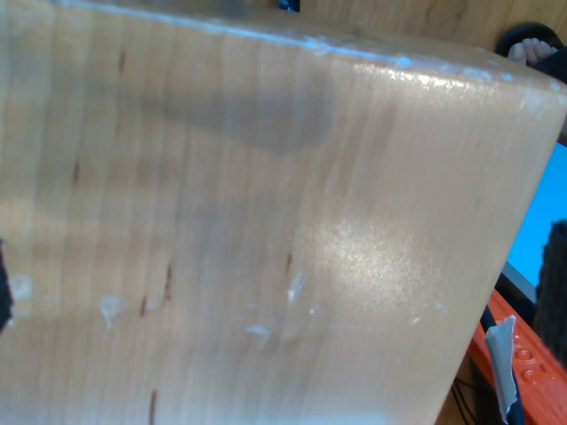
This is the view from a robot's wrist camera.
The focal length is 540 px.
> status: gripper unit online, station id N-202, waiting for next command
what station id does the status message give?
N-202
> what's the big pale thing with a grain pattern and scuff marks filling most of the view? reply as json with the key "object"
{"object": "wooden tabletop"}
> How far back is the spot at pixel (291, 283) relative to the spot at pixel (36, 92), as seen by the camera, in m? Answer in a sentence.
Compared with the spot at pixel (36, 92), the spot at pixel (291, 283) is farther from the lens by 0.034m.
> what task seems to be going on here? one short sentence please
no clear task is visible, as the gripper is just over a bare surface with nothing held.
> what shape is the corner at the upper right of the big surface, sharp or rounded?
slightly rounded
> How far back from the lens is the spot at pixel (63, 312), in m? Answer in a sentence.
The estimated depth of the spot at pixel (63, 312) from the camera is 0.119m.
